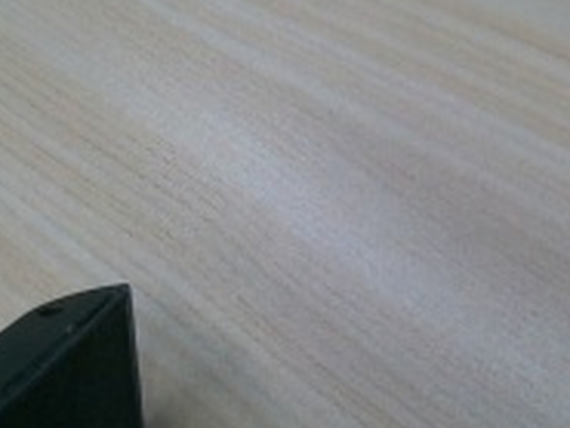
Question: Looking at this photo, what's the depth of the spot at (198, 167)? Use a full sentence.
Answer: Relative to the camera, the spot at (198, 167) sits at a depth of 123 millimeters.

Question: Looking at this photo, what's the depth of the spot at (23, 250)? Use a full sentence.
Answer: Relative to the camera, the spot at (23, 250) sits at a depth of 119 millimeters.

Question: Looking at this photo, what's the depth of the spot at (38, 53)? Use a full sentence.
Answer: Relative to the camera, the spot at (38, 53) sits at a depth of 143 millimeters.

Question: Looking at this photo, what's the depth of the spot at (93, 170)? Use a full sentence.
Answer: Relative to the camera, the spot at (93, 170) sits at a depth of 126 millimeters.

